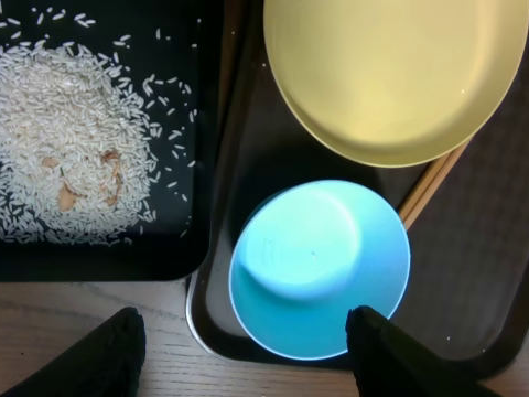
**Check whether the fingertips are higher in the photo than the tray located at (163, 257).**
no

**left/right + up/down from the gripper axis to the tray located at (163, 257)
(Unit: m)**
0.053 to the left and 0.069 down

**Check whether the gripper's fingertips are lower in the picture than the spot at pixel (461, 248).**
yes

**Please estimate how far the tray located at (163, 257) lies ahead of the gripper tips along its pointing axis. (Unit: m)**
0.128

